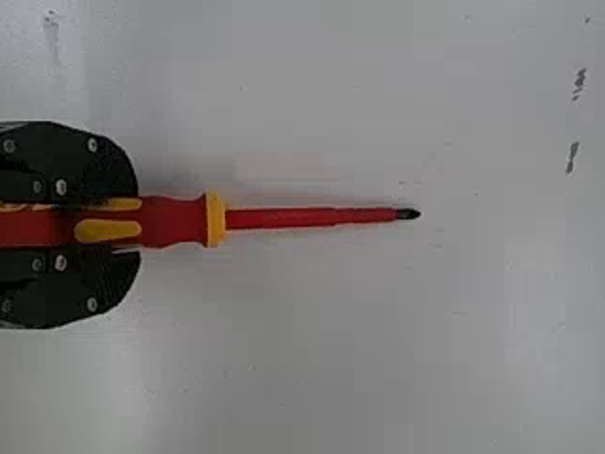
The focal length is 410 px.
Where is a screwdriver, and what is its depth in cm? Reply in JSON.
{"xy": [154, 222], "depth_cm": 17.1}
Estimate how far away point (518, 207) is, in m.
0.211
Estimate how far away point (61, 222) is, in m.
0.162
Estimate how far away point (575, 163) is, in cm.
20.8
